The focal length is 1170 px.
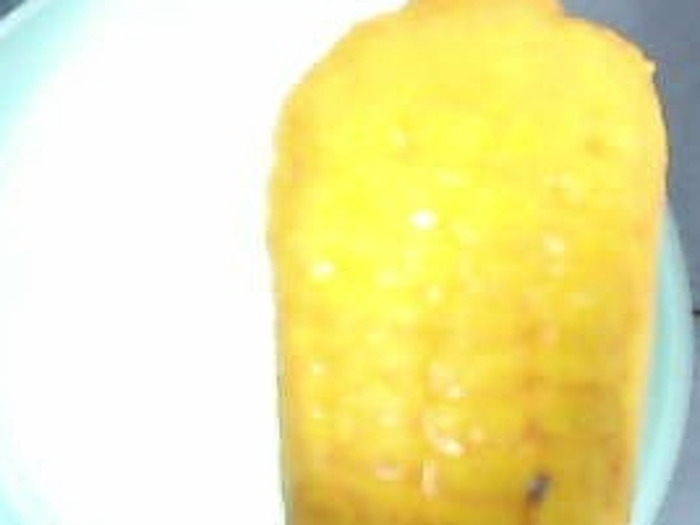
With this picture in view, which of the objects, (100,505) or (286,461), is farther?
(100,505)

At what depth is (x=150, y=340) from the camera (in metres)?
0.31

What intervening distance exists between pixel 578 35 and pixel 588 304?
0.02m

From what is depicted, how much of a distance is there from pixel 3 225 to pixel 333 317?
0.746ft

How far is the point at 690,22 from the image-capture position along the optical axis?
32.8 cm

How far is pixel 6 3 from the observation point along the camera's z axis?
32.0cm

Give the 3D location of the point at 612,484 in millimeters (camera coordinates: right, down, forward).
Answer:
(22, 19, 96)

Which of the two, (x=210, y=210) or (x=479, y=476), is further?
(x=210, y=210)

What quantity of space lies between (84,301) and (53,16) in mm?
69

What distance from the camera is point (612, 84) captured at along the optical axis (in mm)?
98

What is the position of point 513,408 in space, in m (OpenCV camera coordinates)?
(0.013, 0.011, 0.091)

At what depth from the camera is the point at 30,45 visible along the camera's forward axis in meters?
0.29

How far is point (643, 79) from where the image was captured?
0.10 meters

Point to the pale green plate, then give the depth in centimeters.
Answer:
(24, 403), 30.4 centimeters

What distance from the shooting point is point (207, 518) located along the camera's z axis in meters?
0.30

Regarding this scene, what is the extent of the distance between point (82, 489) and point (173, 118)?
0.320ft

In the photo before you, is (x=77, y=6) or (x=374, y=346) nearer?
(x=374, y=346)

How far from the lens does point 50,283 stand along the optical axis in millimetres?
307

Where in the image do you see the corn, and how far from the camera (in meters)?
(468,403), 0.090 meters
